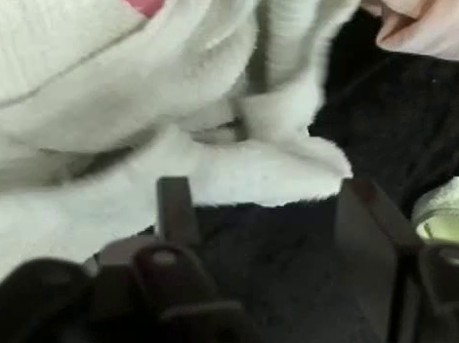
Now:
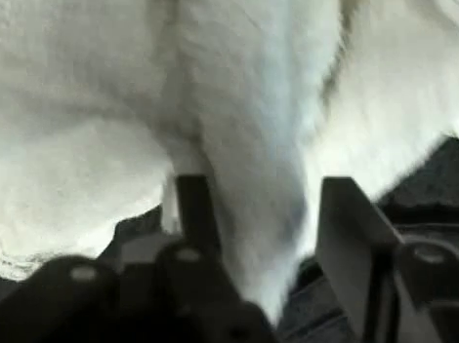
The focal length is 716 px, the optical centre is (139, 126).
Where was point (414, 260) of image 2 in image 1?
on the gripper
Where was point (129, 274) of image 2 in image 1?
on the gripper
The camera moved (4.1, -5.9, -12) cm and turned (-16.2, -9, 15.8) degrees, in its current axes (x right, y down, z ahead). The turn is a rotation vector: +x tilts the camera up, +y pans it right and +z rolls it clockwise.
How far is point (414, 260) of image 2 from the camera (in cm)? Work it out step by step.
In image 1: it moves with the camera, so can't triangulate
Depth ≈ 12.6 cm
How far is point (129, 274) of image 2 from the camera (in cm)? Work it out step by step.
In image 1: it moves with the camera, so can't triangulate
Depth ≈ 13.0 cm
